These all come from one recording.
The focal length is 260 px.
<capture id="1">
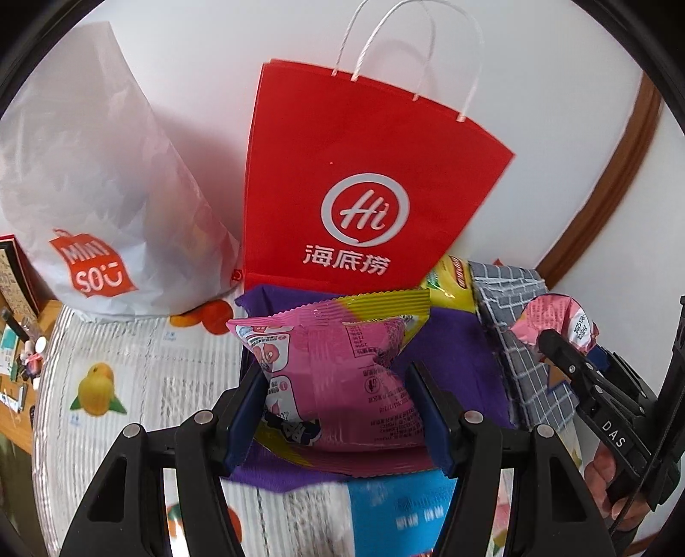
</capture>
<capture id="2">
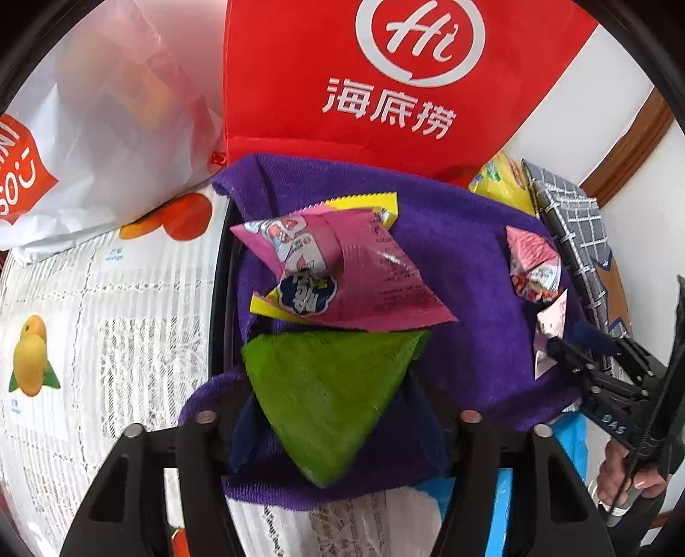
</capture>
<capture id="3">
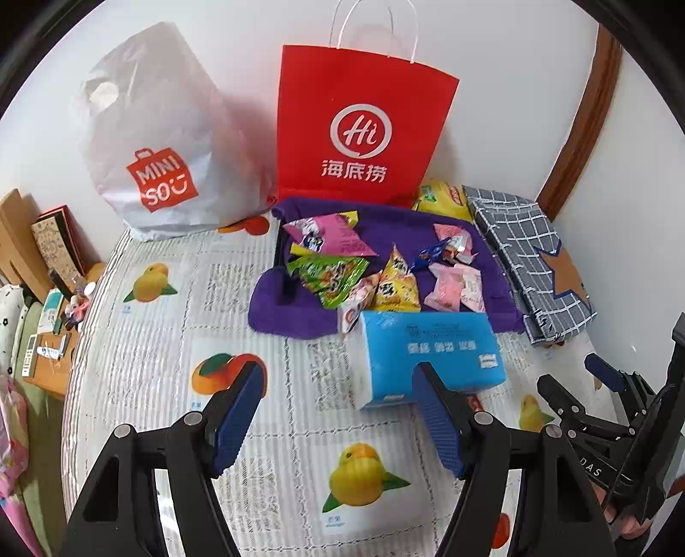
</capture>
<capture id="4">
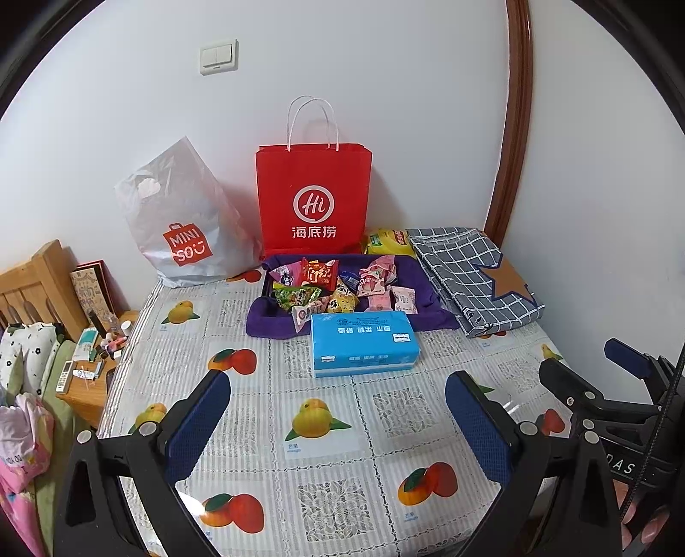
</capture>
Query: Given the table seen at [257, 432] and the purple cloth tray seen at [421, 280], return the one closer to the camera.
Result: The table is the nearer one.
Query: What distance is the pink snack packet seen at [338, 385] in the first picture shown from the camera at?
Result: Looks like 9.0 centimeters.
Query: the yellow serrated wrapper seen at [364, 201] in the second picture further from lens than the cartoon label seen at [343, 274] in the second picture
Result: yes
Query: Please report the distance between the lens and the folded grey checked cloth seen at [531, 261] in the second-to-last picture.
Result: It's 41.2 centimeters away.
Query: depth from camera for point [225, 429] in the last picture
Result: Roughly 30.1 centimeters.
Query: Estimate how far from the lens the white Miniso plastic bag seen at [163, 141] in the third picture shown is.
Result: The white Miniso plastic bag seen at [163, 141] in the third picture shown sits about 21.5 centimeters away.
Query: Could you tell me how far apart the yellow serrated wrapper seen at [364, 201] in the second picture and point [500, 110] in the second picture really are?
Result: Best guess: 13.7 centimeters.
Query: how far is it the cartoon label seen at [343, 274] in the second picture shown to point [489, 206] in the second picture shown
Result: Best guess: 20.1 centimeters.
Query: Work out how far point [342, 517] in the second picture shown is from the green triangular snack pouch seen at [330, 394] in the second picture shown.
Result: It comes to 10.0 centimeters.
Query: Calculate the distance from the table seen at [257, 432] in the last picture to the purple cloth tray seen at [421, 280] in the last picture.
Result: They're about 42.1 centimeters apart.
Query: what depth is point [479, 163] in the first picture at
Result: Around 19.1 centimeters.
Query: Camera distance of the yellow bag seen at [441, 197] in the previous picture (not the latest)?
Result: I'd estimate 43.9 centimeters.
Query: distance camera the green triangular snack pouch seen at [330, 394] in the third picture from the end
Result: It's 8.3 centimeters away.
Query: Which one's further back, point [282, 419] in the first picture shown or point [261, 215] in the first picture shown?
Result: Farther: point [261, 215] in the first picture shown
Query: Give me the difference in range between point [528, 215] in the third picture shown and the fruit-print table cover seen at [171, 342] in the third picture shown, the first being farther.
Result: I'd say 19.5 centimeters.
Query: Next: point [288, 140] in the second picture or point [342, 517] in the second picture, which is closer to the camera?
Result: The nearer one is point [342, 517] in the second picture.
